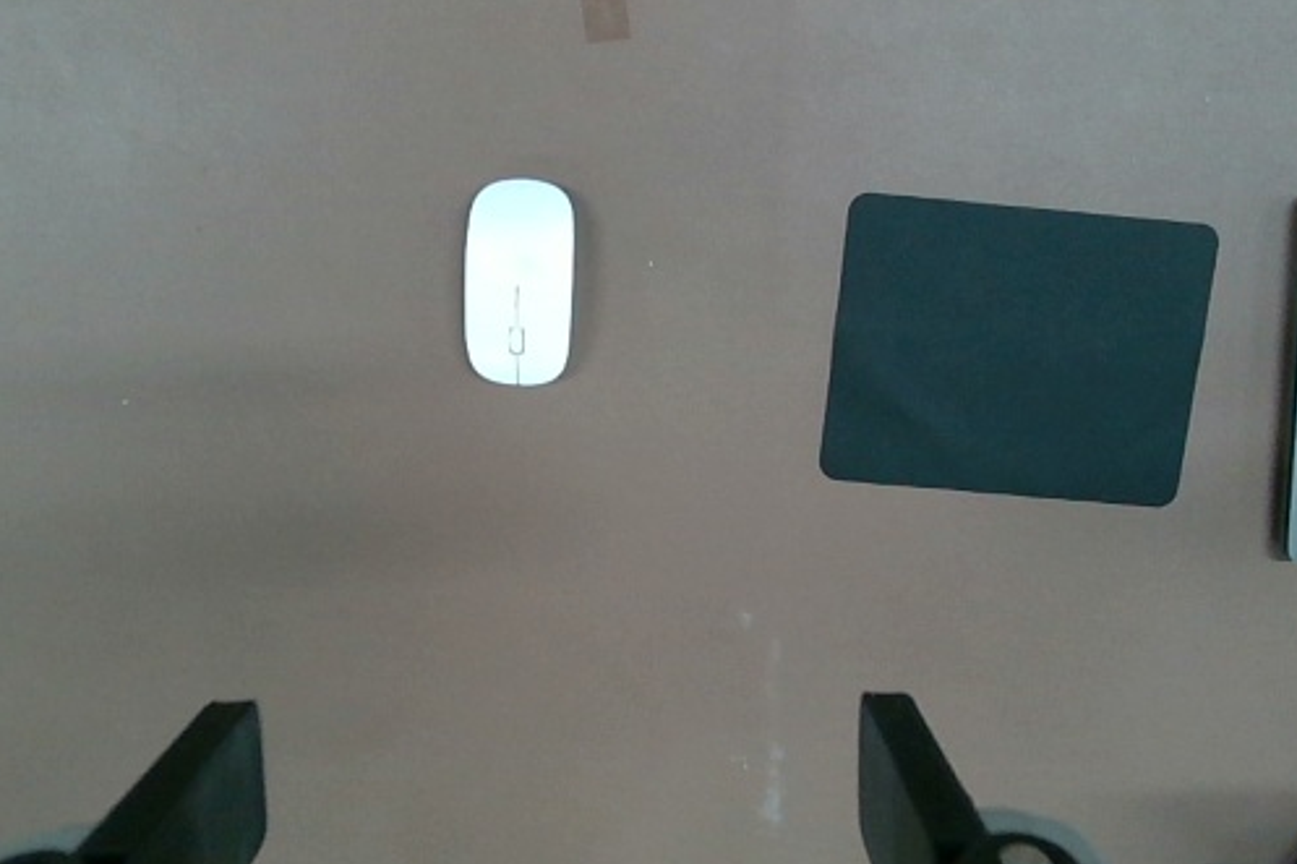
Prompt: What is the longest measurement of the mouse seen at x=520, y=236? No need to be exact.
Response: 11cm

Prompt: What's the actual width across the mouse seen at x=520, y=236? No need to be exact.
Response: 6cm

